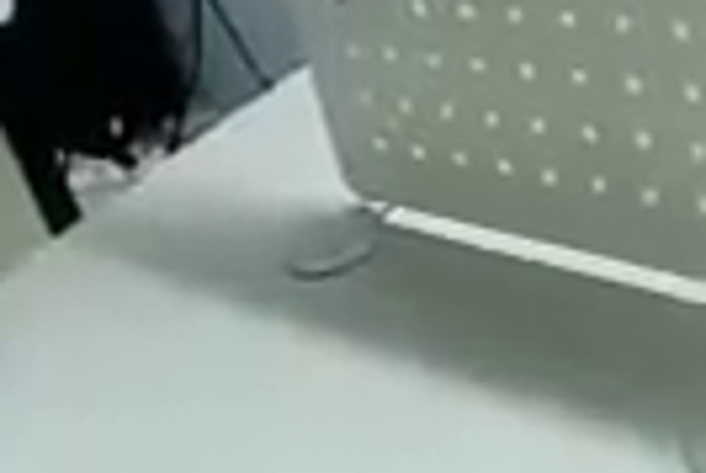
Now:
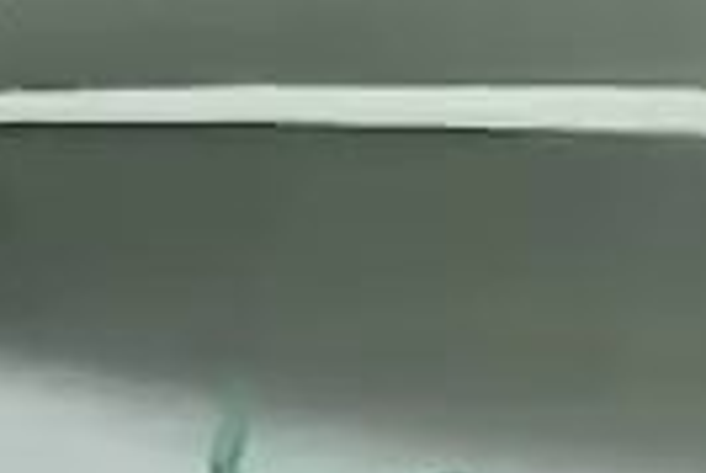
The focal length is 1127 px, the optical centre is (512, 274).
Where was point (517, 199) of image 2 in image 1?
out of view
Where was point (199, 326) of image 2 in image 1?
[616, 391]
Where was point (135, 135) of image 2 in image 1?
[564, 276]
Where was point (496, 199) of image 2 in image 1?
out of view
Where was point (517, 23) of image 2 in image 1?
out of view
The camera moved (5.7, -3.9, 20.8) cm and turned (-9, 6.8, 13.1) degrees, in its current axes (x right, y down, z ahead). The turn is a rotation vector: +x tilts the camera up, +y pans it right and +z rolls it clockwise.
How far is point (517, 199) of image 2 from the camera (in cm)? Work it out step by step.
Match in image 1: out of view, so can't triangulate
Depth ≈ 23.2 cm
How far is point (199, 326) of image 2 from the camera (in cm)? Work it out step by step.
Match in image 1: (616, 391)
Lens distortion: too large to triangulate
Depth ≈ 23.6 cm
